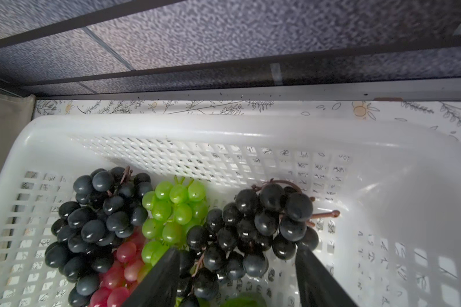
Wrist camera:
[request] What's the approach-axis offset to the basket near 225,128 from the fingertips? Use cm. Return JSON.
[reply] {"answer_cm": 5.1}
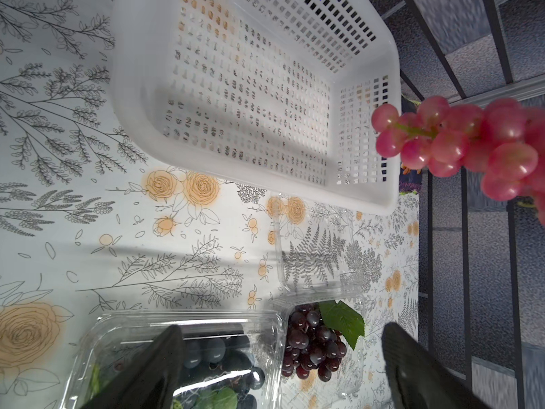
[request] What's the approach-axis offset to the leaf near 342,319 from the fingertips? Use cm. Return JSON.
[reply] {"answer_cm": 15.7}
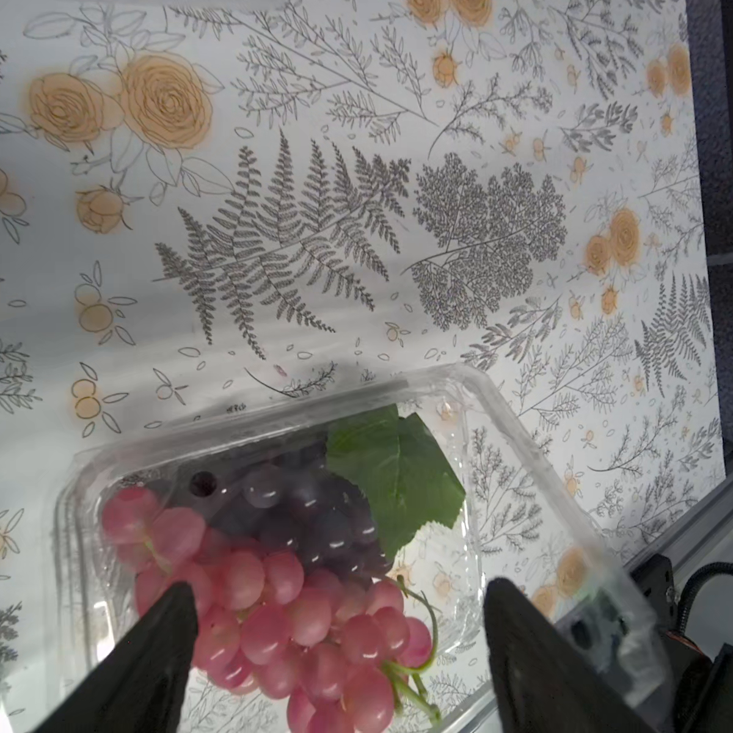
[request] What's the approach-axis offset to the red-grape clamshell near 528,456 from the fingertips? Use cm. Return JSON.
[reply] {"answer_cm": 18.4}
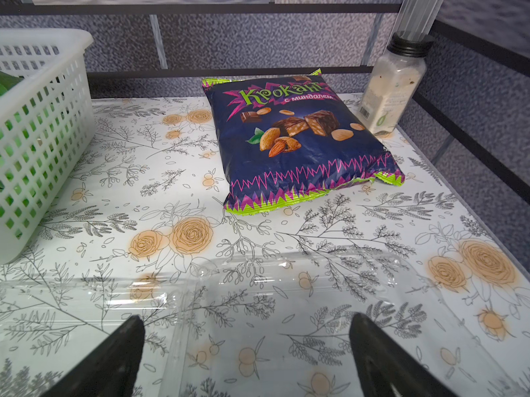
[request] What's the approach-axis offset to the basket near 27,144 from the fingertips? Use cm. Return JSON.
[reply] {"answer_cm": 11.7}
